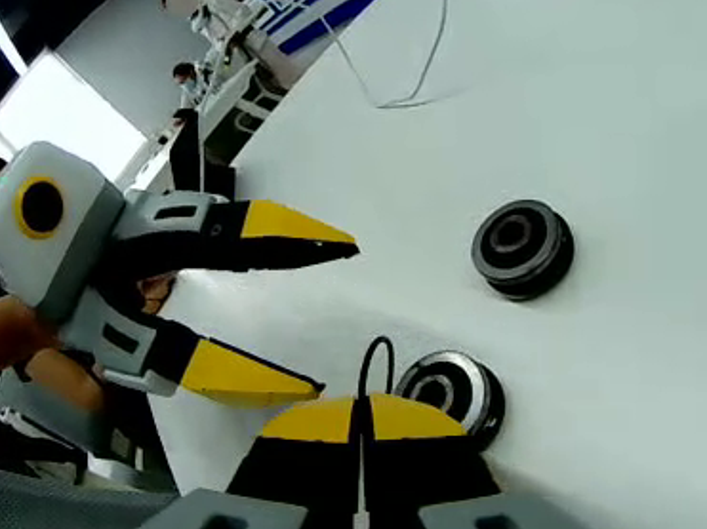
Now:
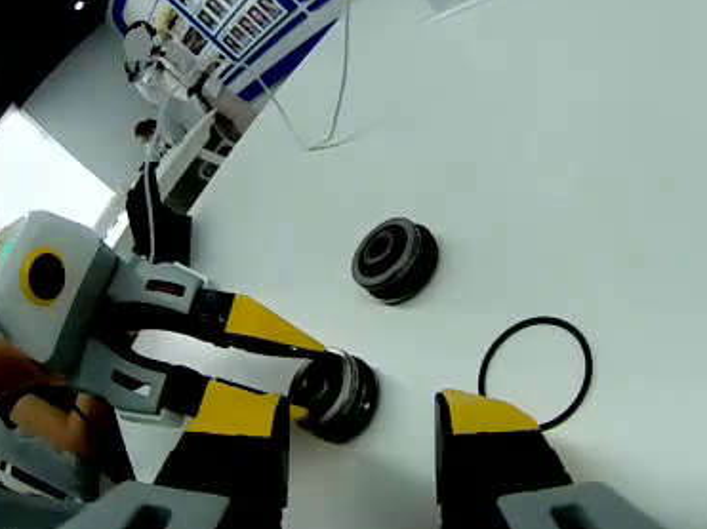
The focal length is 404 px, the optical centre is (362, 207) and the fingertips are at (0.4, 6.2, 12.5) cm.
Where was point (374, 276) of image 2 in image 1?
[506, 269]
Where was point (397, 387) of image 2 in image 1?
[531, 401]
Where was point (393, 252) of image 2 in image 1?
[531, 242]
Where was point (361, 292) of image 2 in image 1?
[479, 282]
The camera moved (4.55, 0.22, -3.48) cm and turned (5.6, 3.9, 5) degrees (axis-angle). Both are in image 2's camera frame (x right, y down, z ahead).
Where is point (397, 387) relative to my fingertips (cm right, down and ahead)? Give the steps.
In image 1: (531, 401)
Lens distortion: too large to triangulate
Depth ≈ 16.1 cm
Right of the camera ≈ 1.5 cm
Down from the camera ≈ 7.8 cm
From the fingertips = (right, down, depth) - fingertips = (1.5, 7.8, 16.1) - (0.4, 6.2, 12.5) = (1.1, 1.6, 3.6) cm
If I closed now, would that point be between the fingertips? no
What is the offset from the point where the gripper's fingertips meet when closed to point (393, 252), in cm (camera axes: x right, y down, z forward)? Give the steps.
In image 1: (531, 242)
Lens distortion: too large to triangulate
Depth ≈ 19.1 cm
Right of the camera = (x - centre x) · depth / focal length = (393 - 362) · 19.1 / 404 = 1.5 cm
Down from the camera = (y - centre y) · depth / focal length = (252 - 207) · 19.1 / 404 = 2.1 cm
From the fingertips = (right, down, depth) - fingertips = (1.5, 2.1, 19.1) - (0.4, 6.2, 12.5) = (1.1, -4.1, 6.6) cm
If I closed now, would that point be between the fingertips? no
